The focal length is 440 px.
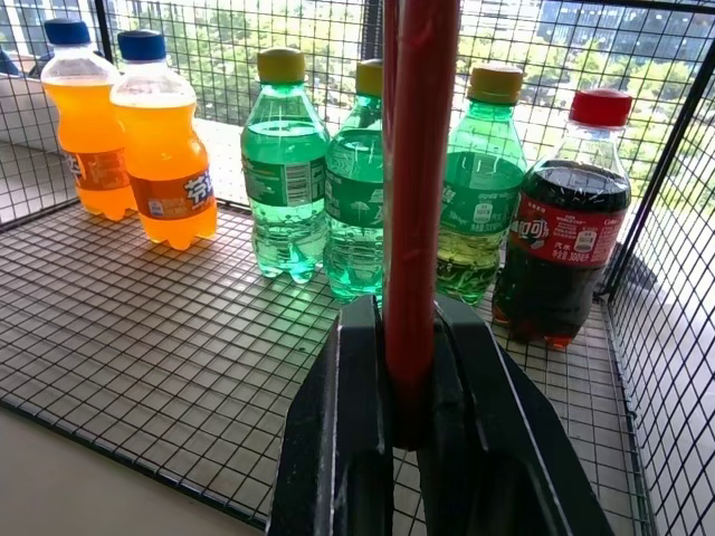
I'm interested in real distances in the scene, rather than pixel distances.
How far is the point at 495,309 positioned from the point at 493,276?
24 millimetres

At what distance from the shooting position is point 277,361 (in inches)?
10.58

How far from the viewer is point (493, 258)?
1.003 ft

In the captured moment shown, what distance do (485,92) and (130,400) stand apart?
0.266 m

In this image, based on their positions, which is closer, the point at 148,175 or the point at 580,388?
the point at 580,388

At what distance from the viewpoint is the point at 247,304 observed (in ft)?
1.037

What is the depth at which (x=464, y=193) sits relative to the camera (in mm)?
275

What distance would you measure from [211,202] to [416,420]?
339mm

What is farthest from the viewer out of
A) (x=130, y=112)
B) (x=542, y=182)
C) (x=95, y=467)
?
(x=130, y=112)

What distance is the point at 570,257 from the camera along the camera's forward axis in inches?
9.98

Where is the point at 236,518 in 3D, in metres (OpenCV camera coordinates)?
(-0.050, 0.109, 0.189)

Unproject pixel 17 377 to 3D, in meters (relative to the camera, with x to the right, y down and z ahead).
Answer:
(-0.187, 0.062, 0.243)

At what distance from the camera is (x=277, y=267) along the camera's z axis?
33.5cm

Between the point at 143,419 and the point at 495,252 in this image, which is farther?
the point at 495,252

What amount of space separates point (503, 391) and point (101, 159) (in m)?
0.407

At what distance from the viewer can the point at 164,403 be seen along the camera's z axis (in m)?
0.235

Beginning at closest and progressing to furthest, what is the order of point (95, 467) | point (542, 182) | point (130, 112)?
point (95, 467)
point (542, 182)
point (130, 112)

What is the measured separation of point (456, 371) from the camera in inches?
2.64

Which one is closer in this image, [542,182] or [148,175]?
[542,182]

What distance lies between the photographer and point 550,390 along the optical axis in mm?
266

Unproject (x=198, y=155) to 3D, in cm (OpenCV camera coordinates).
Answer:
(-12.1, -8.7, 34.6)

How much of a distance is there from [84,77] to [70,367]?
0.795 feet

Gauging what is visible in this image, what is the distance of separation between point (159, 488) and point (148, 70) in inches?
10.77
